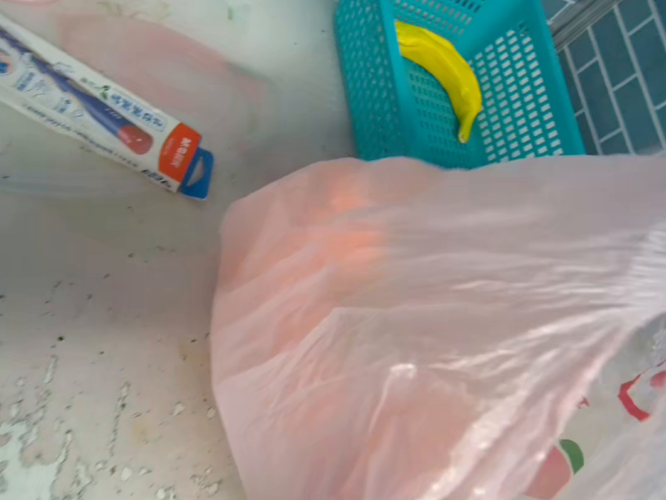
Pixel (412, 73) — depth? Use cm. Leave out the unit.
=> 55.4
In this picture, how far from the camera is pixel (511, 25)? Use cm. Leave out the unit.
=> 56.1
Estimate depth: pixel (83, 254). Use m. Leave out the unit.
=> 0.285
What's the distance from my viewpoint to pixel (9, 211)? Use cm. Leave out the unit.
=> 27.0
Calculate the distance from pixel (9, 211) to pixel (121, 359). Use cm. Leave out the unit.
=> 11.5
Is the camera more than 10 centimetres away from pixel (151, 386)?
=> Yes
